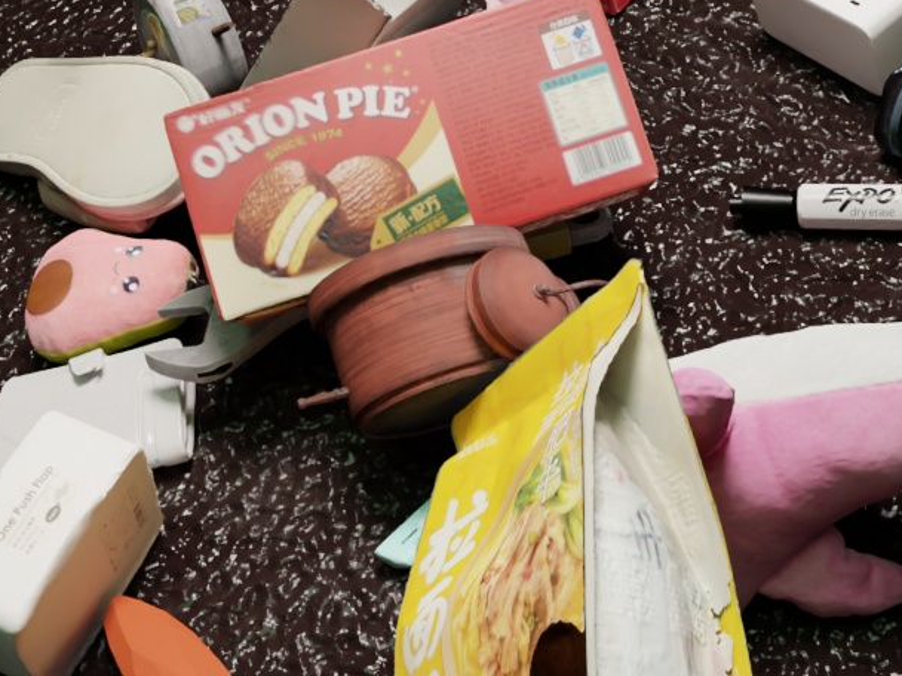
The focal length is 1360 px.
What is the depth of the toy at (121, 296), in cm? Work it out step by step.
Edges: (31, 280), (195, 278)
Real span ≈ 9.8 cm
Apparent span = √((195 - 31)² + (280 - 278)²) = 164 px
Distance from the camera = focal length × real span / apparent span = 1360 × 9.8 / 164 = 81.3 cm
